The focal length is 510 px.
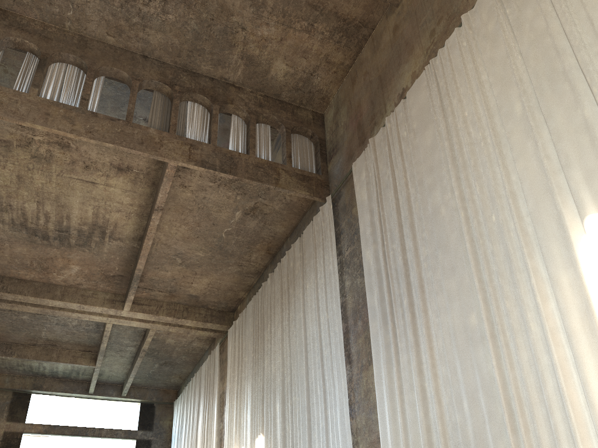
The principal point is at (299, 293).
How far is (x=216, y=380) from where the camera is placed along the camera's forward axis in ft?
58.1

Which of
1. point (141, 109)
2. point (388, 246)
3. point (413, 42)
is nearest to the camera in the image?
point (388, 246)

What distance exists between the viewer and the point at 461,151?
7206 millimetres

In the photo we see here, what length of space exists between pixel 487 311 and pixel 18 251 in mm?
12700

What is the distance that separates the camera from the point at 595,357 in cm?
483

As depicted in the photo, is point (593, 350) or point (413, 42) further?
point (413, 42)

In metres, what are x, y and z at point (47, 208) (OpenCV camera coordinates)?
(-6.09, -2.06, 12.44)

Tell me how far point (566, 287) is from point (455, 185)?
2448 mm

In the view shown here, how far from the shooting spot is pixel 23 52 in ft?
35.8

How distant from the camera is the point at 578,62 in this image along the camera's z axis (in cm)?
564

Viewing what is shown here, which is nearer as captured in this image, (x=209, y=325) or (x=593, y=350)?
(x=593, y=350)

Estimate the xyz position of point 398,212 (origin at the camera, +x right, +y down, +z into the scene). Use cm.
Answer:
(165, -134, 851)

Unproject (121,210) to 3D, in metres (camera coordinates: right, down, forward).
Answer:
(-4.36, -2.04, 12.58)

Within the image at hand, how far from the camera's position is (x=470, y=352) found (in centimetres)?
638

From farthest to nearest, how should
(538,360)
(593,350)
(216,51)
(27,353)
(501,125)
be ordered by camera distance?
(27,353) → (216,51) → (501,125) → (538,360) → (593,350)

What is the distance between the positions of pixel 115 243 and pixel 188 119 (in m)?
4.25

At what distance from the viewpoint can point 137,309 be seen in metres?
16.4

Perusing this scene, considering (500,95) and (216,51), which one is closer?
(500,95)

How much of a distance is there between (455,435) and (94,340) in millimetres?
16283

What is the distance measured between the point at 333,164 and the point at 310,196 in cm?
104

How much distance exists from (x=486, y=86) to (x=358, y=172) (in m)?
3.45

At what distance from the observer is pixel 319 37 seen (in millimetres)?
11076

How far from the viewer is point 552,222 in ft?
18.2
